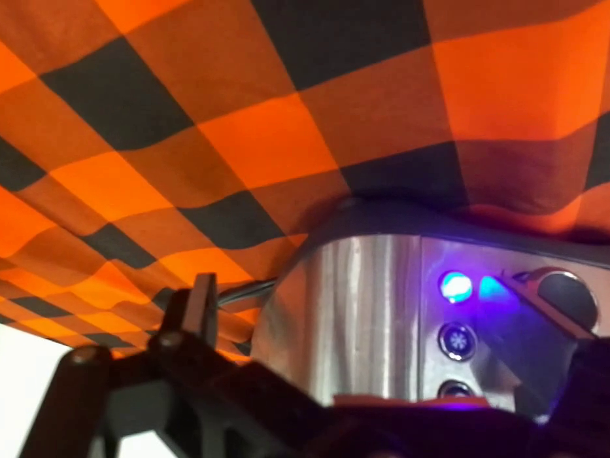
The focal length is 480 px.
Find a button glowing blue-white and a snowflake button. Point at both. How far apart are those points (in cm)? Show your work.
Button glowing blue-white: pixel (456, 287), depth ≈ 16.1 cm
Snowflake button: pixel (456, 341), depth ≈ 15.6 cm
Difference in the image plane ≈ 1.7 cm
Depth difference = 16.1 - 15.6 = 0.5 cm
Total distance = √(difference in the image plane² + depth difference²) = √(1.7² + 0.5²) = 1.8 cm
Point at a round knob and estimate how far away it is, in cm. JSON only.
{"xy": [567, 297], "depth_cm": 15.7}
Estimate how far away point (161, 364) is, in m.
0.108
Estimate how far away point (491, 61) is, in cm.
12.9
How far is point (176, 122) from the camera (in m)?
0.170
